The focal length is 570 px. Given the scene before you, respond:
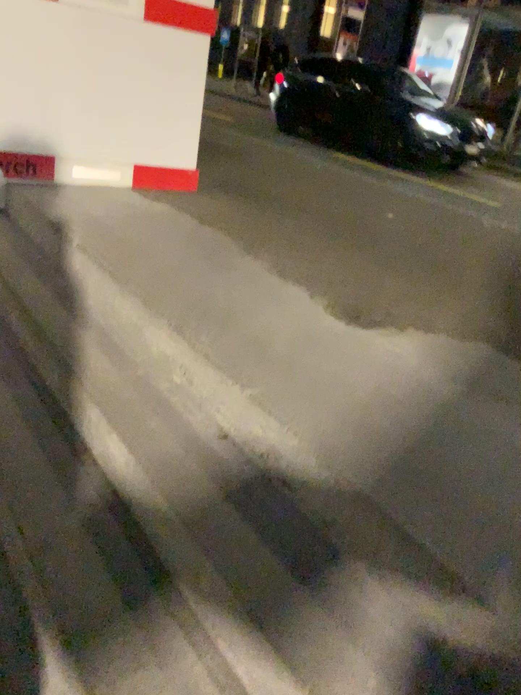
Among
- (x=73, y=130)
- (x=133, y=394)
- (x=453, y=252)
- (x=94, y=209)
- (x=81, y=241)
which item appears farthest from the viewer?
(x=453, y=252)

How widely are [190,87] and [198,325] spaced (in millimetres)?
2368

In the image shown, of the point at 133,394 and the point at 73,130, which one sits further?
the point at 73,130

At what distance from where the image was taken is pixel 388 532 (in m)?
1.21

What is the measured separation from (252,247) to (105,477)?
1.49m

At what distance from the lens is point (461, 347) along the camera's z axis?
6.77ft

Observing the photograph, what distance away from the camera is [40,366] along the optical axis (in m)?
2.03

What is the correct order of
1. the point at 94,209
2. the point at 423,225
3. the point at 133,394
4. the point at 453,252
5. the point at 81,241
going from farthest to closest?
the point at 423,225 > the point at 453,252 > the point at 94,209 > the point at 81,241 > the point at 133,394

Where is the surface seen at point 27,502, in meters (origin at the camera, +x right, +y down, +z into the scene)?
(-0.62, 0.44, 1.54)

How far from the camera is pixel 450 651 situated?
105 cm

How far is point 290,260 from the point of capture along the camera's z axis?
267cm

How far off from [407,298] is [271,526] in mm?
1419

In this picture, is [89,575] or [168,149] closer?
[89,575]

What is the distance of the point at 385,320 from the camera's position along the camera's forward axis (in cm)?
217

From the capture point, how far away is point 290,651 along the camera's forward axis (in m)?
1.09

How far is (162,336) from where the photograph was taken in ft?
6.21

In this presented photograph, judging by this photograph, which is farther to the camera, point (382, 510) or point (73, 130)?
point (73, 130)

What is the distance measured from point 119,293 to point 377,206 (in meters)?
2.75

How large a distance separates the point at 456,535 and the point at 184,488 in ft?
2.07

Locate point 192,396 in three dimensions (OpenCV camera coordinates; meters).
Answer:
(-0.20, 0.17, 1.69)

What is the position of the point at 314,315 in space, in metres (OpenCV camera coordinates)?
(0.20, -0.09, 2.08)

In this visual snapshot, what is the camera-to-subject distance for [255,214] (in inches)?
133

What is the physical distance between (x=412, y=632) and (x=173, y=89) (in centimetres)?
341
